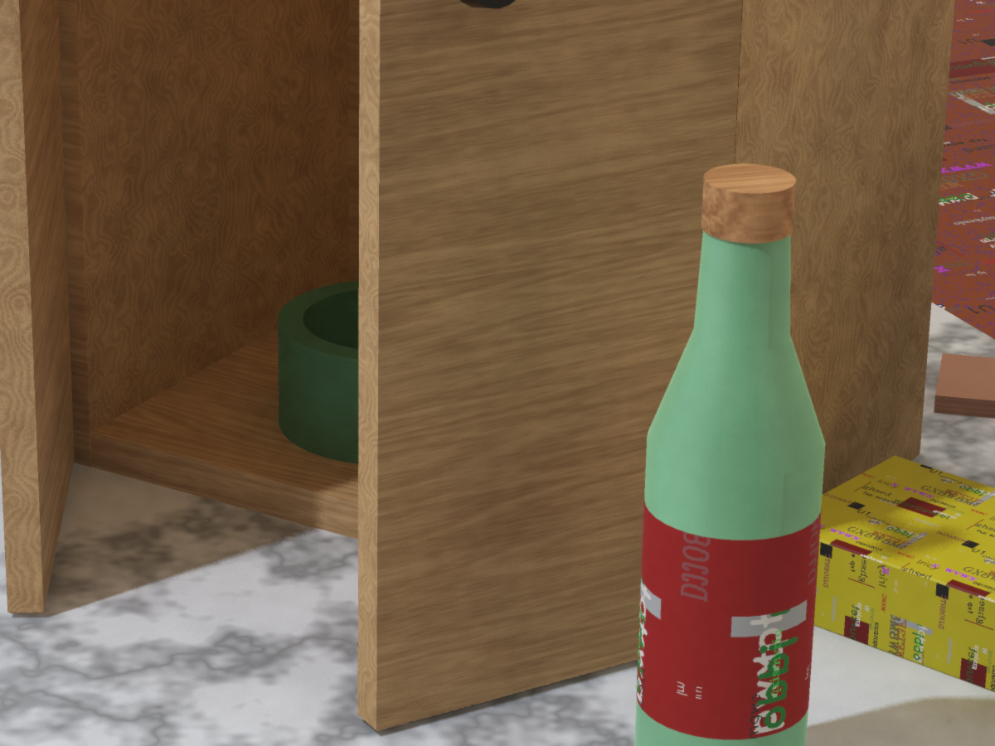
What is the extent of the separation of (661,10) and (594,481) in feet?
0.584

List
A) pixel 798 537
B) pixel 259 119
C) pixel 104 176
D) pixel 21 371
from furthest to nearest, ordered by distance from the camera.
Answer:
1. pixel 259 119
2. pixel 104 176
3. pixel 21 371
4. pixel 798 537

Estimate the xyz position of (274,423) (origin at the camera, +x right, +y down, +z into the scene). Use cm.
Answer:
(-9.7, 2.2, 136.4)

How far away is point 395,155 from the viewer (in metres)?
1.059

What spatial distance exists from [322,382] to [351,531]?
6.7 centimetres

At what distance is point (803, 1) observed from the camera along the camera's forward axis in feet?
3.840

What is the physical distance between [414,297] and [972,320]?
10.341 feet

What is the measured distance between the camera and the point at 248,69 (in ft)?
4.597

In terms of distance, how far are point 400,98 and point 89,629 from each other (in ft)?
0.926

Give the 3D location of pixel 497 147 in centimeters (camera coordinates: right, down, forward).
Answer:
(0.0, -7.8, 108.0)

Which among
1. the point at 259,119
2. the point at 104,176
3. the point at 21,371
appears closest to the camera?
the point at 21,371

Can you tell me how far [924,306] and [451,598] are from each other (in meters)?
0.317

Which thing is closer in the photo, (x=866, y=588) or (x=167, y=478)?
(x=866, y=588)

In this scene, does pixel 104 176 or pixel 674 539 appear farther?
pixel 104 176

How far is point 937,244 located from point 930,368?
9.815 ft

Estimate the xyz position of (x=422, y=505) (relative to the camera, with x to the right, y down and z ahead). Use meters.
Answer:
(-0.027, 0.047, 1.115)

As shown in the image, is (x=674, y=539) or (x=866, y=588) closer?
(x=674, y=539)

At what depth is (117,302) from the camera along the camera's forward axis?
134.9 centimetres

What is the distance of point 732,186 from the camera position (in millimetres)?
1009

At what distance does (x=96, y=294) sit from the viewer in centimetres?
133.5

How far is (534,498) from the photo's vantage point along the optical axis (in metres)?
1.141

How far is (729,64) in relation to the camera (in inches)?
44.12

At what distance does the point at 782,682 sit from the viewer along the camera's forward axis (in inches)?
41.73
